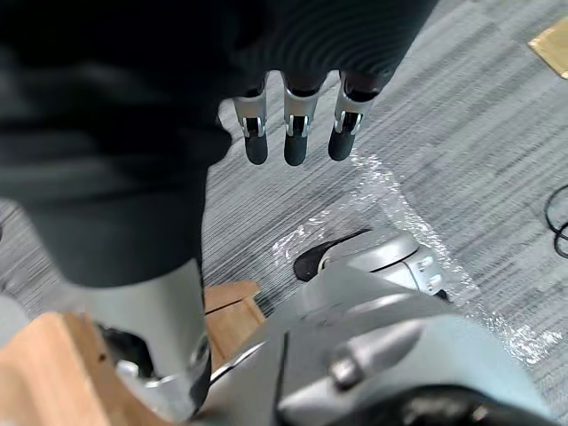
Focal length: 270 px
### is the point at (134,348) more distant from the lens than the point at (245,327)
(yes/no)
No

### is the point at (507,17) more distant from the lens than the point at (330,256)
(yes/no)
Yes

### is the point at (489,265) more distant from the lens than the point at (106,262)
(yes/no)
Yes

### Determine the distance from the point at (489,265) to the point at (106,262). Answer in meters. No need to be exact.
About 0.70 m.

